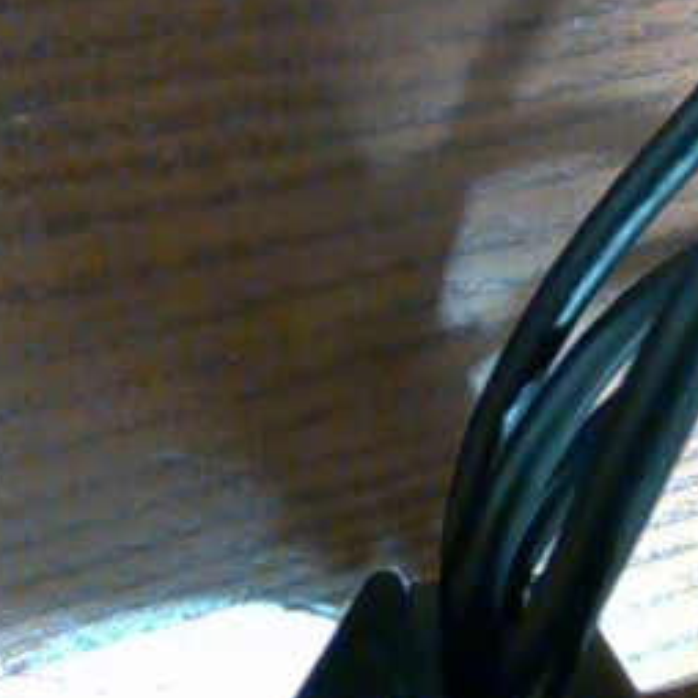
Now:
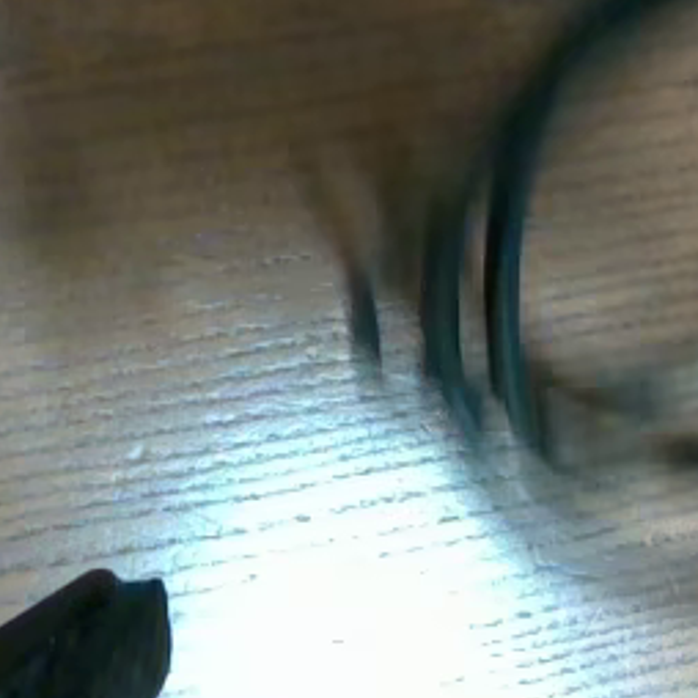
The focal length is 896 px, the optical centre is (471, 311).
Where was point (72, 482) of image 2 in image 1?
out of view
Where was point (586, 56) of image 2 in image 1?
out of view
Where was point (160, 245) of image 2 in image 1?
out of view
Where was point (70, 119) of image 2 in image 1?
out of view
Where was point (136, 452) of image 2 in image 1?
out of view
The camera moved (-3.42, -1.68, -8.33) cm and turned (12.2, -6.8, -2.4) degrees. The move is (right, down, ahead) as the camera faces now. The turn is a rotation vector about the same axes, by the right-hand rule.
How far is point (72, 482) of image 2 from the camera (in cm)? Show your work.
Match in image 1: out of view, so can't triangulate
Depth ≈ 14.7 cm
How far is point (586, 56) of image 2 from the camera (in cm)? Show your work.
Match in image 1: out of view, so can't triangulate
Depth ≈ 15.3 cm
